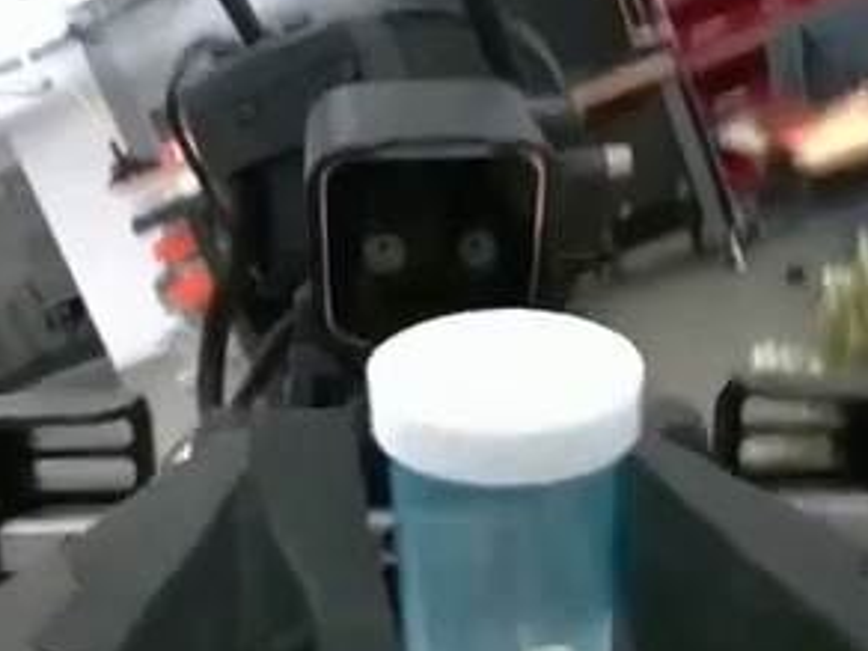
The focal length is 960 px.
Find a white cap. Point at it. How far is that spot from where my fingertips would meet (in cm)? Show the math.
Where the fingertips would meet: pixel (423, 466), depth ≈ 10.9 cm
White cap: pixel (509, 384), depth ≈ 9.1 cm
Ahead = object depth − fingertip depth = 9.1 − 10.9 = -1.8 cm
Right of the fingertips ≈ 0.6 cm
Down from the fingertips ≈ -1.1 cm
Straight-line distance = √(ahead² + right² + down²) = √((-1.8)² + 0.6² + (-1.1)²) = 2.2 cm
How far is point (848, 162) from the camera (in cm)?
215.5
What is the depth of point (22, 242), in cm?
524.0
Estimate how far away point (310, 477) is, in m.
0.16
